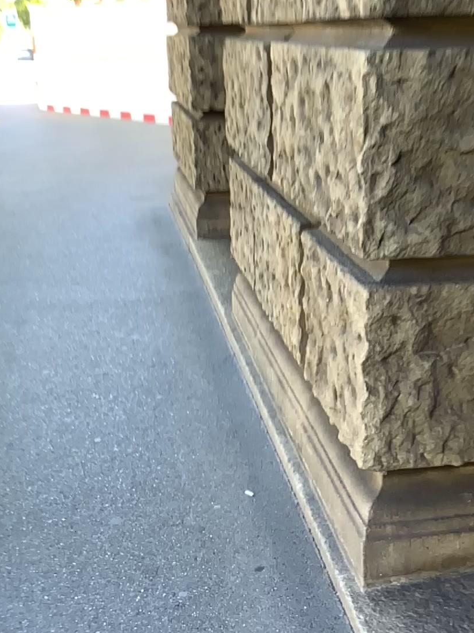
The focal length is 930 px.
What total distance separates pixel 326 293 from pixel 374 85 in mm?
634

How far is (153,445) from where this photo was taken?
3.19 m

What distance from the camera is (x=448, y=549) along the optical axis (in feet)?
7.36

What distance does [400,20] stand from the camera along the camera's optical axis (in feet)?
6.30

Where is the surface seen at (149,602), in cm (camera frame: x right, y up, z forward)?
(-22, -70, 234)

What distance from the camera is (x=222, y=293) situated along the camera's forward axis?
4689mm

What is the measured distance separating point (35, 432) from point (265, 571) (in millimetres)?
1243

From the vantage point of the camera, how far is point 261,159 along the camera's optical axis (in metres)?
3.08

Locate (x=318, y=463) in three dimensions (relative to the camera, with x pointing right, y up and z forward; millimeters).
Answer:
(226, -407, 2604)

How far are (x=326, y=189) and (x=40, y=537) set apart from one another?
50.1 inches

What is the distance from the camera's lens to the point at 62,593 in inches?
94.5

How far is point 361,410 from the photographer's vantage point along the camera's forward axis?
2150 millimetres

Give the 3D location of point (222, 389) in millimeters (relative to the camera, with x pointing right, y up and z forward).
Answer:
(-55, -282, 3634)

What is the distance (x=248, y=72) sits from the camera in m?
3.28

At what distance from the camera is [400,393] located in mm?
2103
